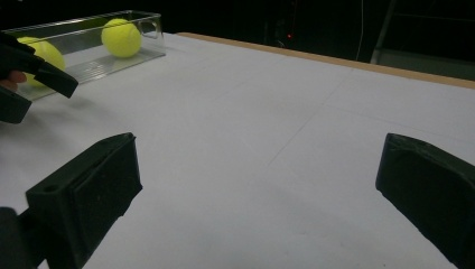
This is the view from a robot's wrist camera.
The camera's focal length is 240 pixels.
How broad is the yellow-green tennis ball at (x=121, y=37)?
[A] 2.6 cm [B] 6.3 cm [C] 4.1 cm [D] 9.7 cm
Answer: B
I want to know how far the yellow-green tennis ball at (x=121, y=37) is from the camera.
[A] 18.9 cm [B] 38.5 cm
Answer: B
